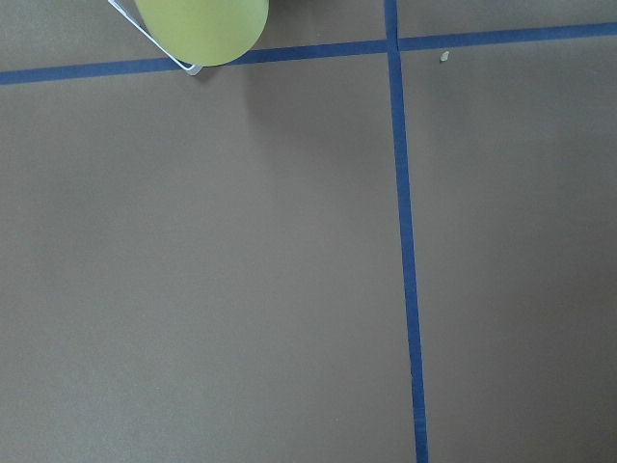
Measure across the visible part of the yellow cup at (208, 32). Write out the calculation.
Physical size ≈ 6.1 cm
Edge pixels: (150, 32), (260, 32)
Size in the image = 260 - 150 = 110 px
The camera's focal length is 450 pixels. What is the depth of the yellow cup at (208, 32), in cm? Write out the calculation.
Depth = focal length · physical size / size in the image = 450 · 6.1 / 110 = 25.0 cm
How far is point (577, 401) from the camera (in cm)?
36.9
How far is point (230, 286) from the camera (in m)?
0.359
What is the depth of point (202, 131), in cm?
35.1
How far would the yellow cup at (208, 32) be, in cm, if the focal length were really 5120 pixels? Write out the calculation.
Depth = focal length · physical size / size in the image = 5120 · 6.1 / 110 = 283.9 cm
